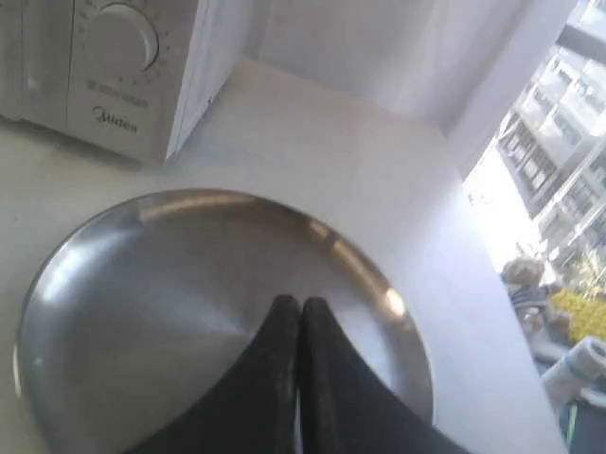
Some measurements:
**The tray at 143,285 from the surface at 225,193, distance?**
10.3 centimetres

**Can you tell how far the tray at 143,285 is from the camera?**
30.5 centimetres

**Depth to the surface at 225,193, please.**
37.5 centimetres

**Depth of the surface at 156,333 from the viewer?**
28.2 centimetres

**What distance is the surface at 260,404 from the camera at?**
7.1 centimetres

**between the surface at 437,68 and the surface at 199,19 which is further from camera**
the surface at 437,68

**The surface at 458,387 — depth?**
33.4 centimetres

